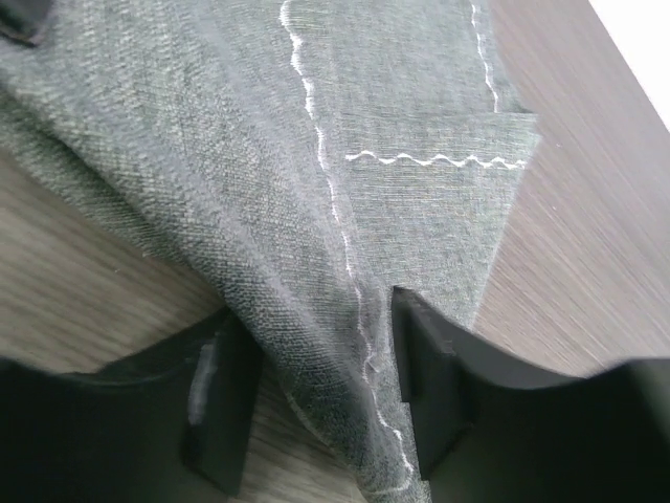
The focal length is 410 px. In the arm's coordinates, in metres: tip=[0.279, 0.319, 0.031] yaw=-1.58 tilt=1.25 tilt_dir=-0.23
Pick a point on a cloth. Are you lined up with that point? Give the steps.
Cloth: at (321, 154)
Going straight down, the gripper lands at: (328, 300)
Error right in the picture ~ -0.001 m
Error up in the picture ~ 0.063 m
Picture right, in the arm's axes = (cos(yaw), sin(yaw)) = (cos(-1.58), sin(-1.58)) = (-0.009, -1.000)
Picture up, in the arm's axes = (-sin(yaw), cos(yaw)) = (1.000, -0.009)
Move = error right * picture right + error up * picture up = -0.001 * (-0.009, -1.000) + 0.063 * (1.000, -0.009) = (0.063, 0.000) m
New position = tip + move = (0.279, 0.319) + (0.063, 0.000) = (0.342, 0.319) m
Length of the move = sqrt(0.063**2 + 0.000**2) = 0.063 m
Lined up (within 0.02 m)? 0.063 >= 0.02, so no
